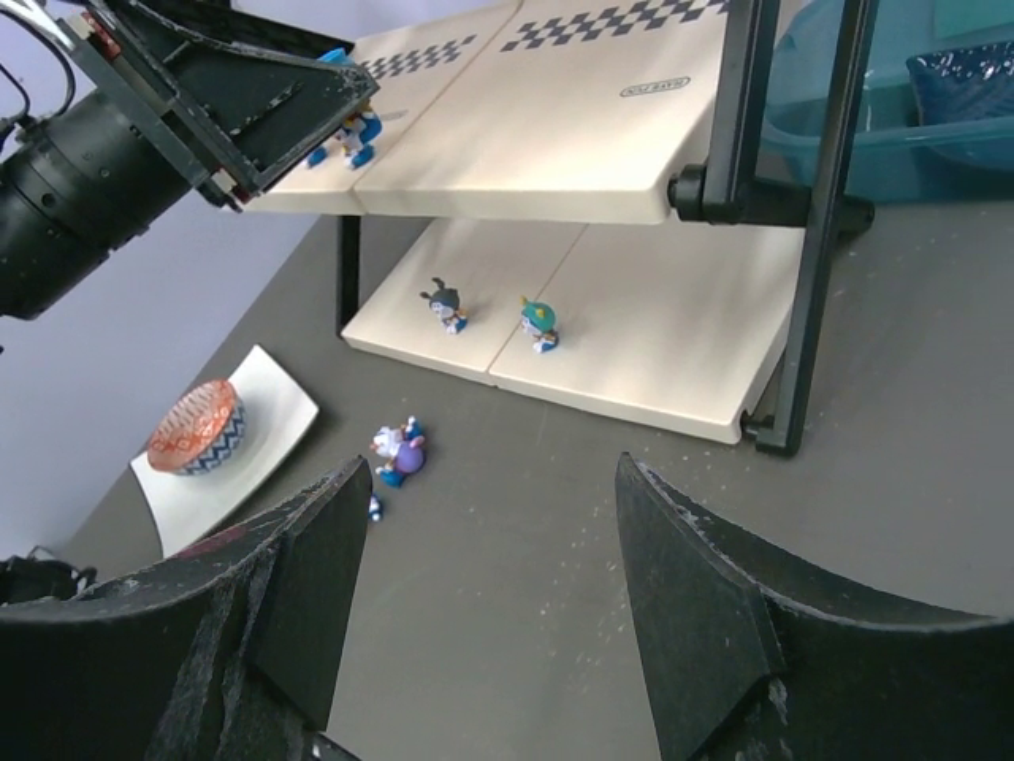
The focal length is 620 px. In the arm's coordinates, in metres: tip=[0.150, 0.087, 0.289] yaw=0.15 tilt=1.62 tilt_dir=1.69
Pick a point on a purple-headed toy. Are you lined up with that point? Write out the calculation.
Purple-headed toy: pixel (398, 452)
Spot straight below the gripper: (722, 743)
Offset right in the image ≈ -0.218 m
Offset up in the image ≈ 0.247 m
Image right, in the arm's axes = (cos(yaw), sin(yaw)) = (cos(0.15), sin(0.15)) = (0.989, 0.149)
Image up, in the arm's axes = (-sin(yaw), cos(yaw)) = (-0.149, 0.989)
Move = offset right * image right + offset up * image up = -0.218 * (0.989, 0.149) + 0.247 * (-0.149, 0.989) = (-0.252, 0.212) m
New position = tip + move = (0.150, 0.087) + (-0.252, 0.212) = (-0.102, 0.299) m
Distance to move = sqrt((-0.252)^2 + 0.212^2) = 0.329 m
Lined up (within 0.02 m)? 0.329 >= 0.02, so no
